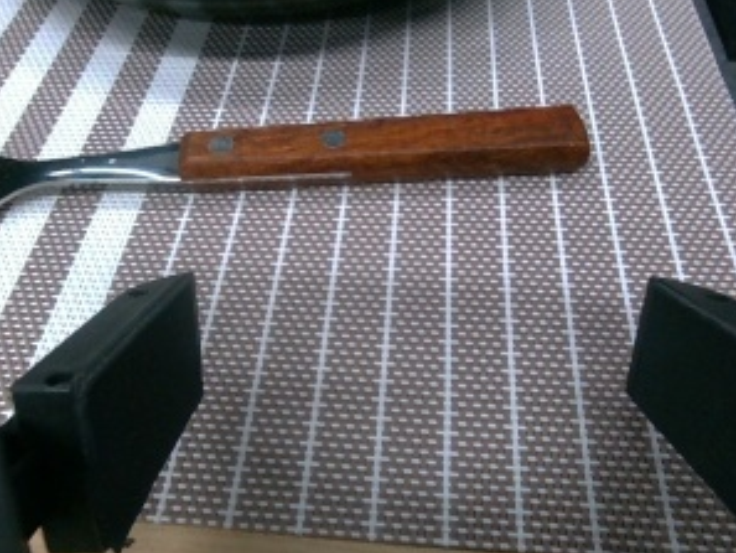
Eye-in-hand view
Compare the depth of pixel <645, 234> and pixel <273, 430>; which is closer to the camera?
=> pixel <273, 430>
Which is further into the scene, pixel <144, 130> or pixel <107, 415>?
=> pixel <144, 130>
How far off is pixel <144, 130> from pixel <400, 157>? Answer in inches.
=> 2.8
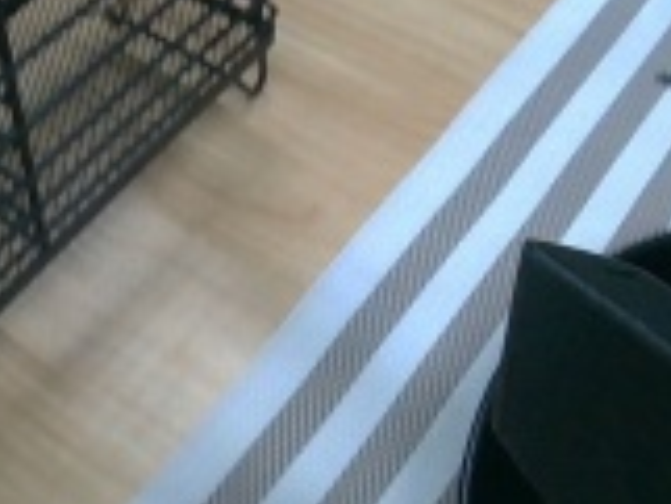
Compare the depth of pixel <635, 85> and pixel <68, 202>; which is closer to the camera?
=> pixel <68, 202>
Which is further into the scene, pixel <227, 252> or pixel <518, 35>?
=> pixel <518, 35>
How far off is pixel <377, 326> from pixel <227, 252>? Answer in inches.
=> 1.9
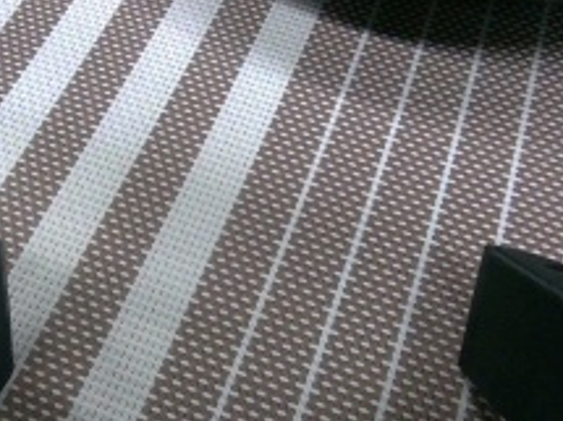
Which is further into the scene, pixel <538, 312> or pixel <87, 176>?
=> pixel <87, 176>
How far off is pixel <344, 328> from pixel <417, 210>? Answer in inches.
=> 1.2
